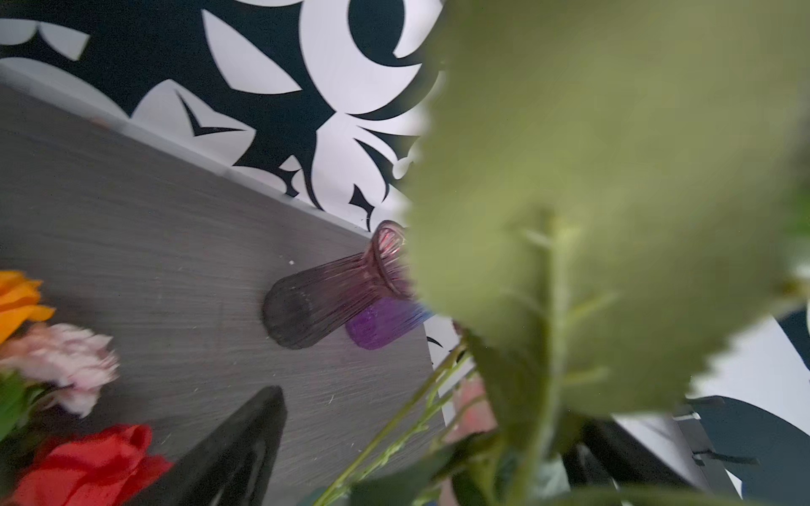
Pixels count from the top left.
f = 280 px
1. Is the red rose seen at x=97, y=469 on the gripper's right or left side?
The answer is left.
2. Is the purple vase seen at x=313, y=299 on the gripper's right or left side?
The answer is left.
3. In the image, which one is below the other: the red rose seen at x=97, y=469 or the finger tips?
The red rose seen at x=97, y=469 appears below the finger tips in the image.
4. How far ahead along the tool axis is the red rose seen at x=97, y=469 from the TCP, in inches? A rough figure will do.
Estimated 2 inches.
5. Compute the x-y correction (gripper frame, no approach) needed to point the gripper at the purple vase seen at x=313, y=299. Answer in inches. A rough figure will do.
Move the gripper 5 inches left and 5 inches down.
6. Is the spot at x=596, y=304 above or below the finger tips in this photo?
In the photo, the spot at x=596, y=304 is above the finger tips.
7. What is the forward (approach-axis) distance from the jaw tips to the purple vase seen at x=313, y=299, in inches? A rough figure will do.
That'd be 9 inches.
